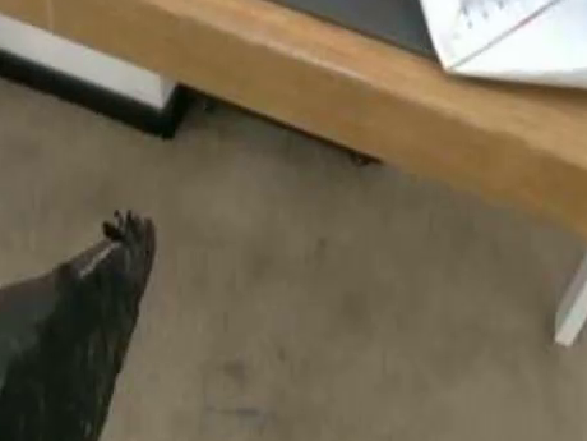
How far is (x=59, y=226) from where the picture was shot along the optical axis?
45.25 inches

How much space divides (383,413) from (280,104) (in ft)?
2.846

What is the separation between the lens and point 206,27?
0.205 m

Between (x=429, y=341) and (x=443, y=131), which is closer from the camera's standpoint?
(x=443, y=131)

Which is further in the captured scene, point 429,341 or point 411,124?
point 429,341

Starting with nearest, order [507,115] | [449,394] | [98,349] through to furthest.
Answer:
1. [98,349]
2. [507,115]
3. [449,394]

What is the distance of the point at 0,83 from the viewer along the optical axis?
1.306 meters

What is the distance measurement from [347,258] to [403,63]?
97.7 centimetres

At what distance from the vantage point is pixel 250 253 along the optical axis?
115.5 centimetres

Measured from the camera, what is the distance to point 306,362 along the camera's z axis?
1055mm

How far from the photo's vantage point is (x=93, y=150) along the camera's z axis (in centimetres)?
124.2

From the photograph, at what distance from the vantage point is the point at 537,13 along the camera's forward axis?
0.180 metres

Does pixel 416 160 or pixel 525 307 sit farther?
pixel 525 307

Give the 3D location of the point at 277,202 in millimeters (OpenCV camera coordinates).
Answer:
(-26, -24, 1220)

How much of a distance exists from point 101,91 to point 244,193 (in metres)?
0.317

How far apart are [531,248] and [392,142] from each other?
1107mm

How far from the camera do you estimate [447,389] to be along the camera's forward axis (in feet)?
3.455

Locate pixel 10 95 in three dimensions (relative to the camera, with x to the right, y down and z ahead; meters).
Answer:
(-0.549, -0.183, 1.293)

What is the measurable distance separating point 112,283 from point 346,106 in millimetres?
108

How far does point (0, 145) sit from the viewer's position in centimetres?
122.9

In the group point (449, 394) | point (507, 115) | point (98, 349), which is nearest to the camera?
point (98, 349)

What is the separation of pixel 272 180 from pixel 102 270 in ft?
3.729

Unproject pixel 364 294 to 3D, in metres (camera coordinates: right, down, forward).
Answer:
(0.133, 0.103, 1.135)
